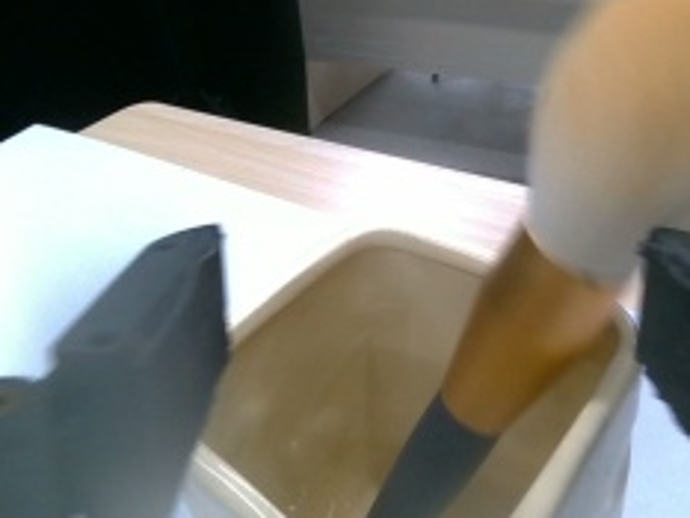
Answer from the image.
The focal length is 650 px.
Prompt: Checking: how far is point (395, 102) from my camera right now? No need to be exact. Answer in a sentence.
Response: From the viewpoint of this photo, point (395, 102) is 1.98 metres away.

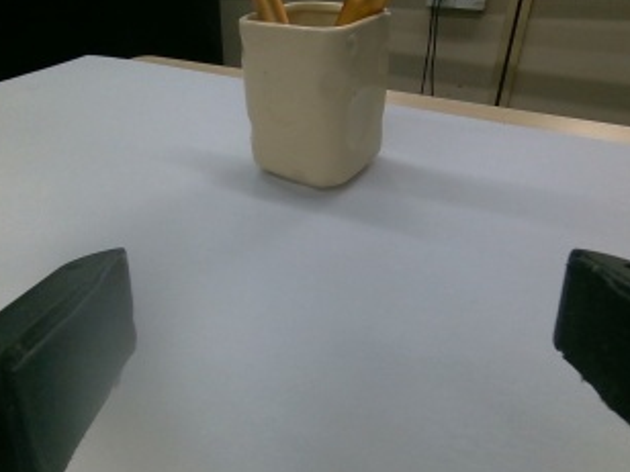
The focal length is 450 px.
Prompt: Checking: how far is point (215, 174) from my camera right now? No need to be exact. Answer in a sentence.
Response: From the viewpoint of this photo, point (215, 174) is 0.34 metres away.

